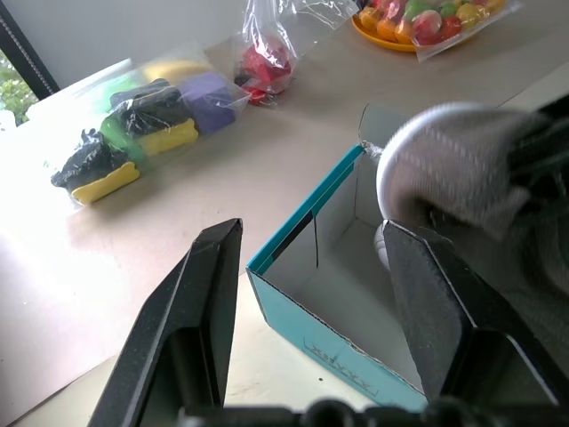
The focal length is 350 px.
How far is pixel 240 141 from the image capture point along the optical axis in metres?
0.419

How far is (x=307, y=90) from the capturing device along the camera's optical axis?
1.542 ft

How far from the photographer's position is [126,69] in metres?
0.423

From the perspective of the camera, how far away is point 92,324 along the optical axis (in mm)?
290

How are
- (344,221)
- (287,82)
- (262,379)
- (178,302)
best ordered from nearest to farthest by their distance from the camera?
(178,302) < (262,379) < (344,221) < (287,82)

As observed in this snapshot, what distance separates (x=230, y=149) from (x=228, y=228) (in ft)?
1.106

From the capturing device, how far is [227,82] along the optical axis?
1.357 feet

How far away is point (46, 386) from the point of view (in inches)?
10.30

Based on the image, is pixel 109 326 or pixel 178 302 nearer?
pixel 178 302

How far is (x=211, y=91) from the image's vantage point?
1.312 ft

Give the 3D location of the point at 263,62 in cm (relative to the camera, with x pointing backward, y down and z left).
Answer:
(-40.9, -17.8, 2.3)

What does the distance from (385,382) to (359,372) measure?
0.076 feet

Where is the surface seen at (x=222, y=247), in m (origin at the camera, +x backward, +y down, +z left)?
(-0.078, 0.007, 0.014)

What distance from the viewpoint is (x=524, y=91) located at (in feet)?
1.380

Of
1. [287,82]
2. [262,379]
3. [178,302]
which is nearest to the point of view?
[178,302]

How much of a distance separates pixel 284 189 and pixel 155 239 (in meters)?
0.136

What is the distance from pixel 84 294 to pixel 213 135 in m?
0.227

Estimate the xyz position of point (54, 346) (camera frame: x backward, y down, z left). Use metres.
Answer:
(-0.281, 0.107, 0.185)

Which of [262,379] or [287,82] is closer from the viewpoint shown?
[262,379]

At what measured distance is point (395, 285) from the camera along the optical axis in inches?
3.84

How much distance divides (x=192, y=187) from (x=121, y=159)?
7.8 cm

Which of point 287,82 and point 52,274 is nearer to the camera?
point 52,274

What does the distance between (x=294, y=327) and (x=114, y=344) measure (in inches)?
6.06
